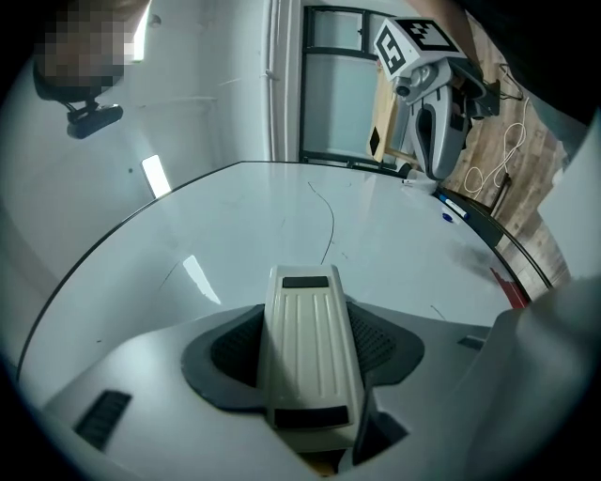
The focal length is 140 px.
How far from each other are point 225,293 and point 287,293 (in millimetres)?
67

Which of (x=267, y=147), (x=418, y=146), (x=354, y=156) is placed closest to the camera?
(x=418, y=146)

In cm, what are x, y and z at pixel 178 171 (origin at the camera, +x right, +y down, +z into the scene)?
(-173.9, -94.0, 149.7)

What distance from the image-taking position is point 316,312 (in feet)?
0.27

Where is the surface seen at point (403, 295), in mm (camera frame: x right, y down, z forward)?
(104, 59, 123)

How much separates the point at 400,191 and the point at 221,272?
53.2 cm

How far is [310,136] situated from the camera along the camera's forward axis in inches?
82.86

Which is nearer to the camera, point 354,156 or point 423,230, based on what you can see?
point 423,230

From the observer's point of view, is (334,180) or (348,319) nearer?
(348,319)

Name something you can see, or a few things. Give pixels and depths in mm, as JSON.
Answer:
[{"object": "eraser", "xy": [309, 352], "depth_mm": 64}]

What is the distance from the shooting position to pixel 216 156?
81.27 inches

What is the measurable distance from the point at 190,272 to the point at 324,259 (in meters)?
0.15

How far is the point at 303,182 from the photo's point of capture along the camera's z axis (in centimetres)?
38.3

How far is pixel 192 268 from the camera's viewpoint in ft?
0.44

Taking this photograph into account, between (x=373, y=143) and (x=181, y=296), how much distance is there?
6.879 feet

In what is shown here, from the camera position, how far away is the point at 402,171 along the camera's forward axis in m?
1.25

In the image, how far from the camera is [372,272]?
14.6 centimetres

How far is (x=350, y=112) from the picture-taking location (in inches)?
67.08
